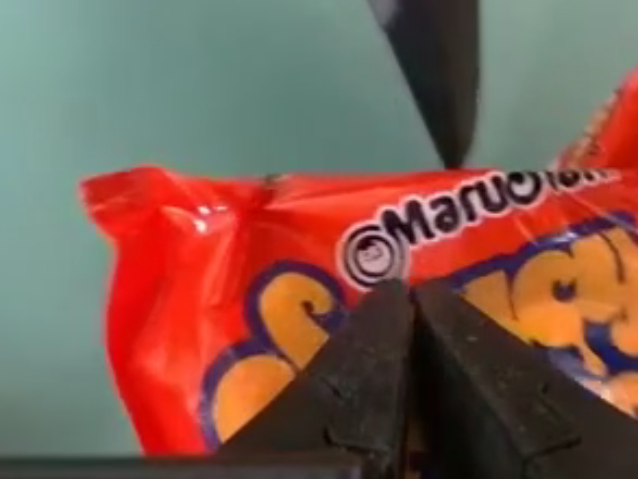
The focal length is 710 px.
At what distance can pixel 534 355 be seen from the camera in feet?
0.257

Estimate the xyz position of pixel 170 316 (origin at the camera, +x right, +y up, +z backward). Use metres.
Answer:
(-0.022, -0.011, -0.105)

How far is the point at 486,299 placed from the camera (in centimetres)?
10.6

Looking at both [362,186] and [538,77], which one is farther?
[538,77]

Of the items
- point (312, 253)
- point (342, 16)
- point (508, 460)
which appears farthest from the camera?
point (342, 16)

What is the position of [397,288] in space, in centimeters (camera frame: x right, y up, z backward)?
(1.1, -0.7, -10.2)

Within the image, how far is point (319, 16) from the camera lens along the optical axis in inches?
6.52

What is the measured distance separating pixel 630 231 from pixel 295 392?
0.225 ft

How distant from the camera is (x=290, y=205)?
0.107m

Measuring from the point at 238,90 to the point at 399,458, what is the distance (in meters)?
0.107

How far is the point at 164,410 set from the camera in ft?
0.339

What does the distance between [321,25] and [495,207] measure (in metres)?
0.078

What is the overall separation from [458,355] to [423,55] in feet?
0.210

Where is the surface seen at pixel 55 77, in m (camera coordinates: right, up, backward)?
(-0.056, 0.035, -0.151)

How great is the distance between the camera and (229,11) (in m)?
0.162

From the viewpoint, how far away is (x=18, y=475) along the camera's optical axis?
3.7 centimetres

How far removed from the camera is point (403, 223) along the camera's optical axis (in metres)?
0.107

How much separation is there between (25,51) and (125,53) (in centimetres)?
2.1

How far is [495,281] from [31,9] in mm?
117

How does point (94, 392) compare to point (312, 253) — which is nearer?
point (312, 253)

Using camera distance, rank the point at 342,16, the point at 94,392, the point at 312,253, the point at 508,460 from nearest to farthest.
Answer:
the point at 508,460 → the point at 312,253 → the point at 94,392 → the point at 342,16

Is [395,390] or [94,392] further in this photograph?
[94,392]

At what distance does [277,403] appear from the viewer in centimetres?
6.9
